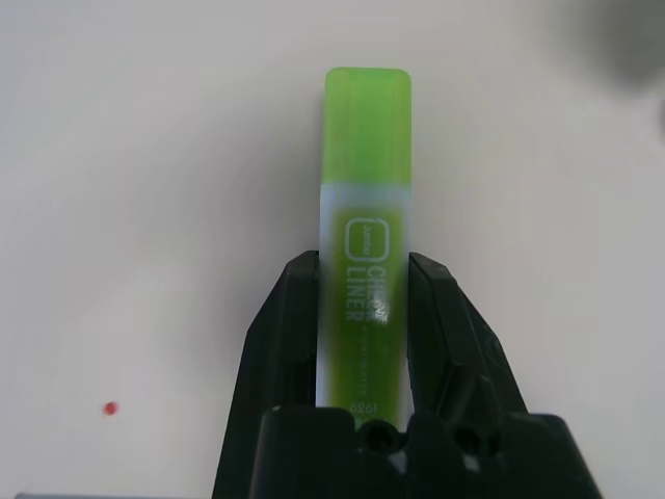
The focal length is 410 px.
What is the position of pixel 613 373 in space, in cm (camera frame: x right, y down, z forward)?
(8.1, 3.5, 11.8)

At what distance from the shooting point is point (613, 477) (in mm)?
116

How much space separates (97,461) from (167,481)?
2.4cm

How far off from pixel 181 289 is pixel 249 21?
0.09 metres

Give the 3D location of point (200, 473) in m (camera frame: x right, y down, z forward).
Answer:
(-0.042, 0.069, 0.128)

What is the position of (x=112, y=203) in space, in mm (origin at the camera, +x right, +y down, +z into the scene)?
(-76, -17, 140)

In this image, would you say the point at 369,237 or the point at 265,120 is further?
the point at 265,120

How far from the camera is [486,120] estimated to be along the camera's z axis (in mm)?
128

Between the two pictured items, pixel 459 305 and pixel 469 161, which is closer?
pixel 459 305

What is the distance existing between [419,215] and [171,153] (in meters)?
0.09

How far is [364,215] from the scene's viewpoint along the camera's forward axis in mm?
107

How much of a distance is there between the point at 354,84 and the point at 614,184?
3.27 inches

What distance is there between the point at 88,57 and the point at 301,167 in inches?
3.53

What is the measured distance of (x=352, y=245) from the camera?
4.20 inches

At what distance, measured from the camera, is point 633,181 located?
0.12 metres

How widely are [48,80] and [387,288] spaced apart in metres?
0.14

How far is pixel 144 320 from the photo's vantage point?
134 millimetres

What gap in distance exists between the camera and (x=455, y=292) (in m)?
0.10

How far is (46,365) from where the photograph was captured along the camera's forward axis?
0.14 metres

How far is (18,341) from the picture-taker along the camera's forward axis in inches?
5.42
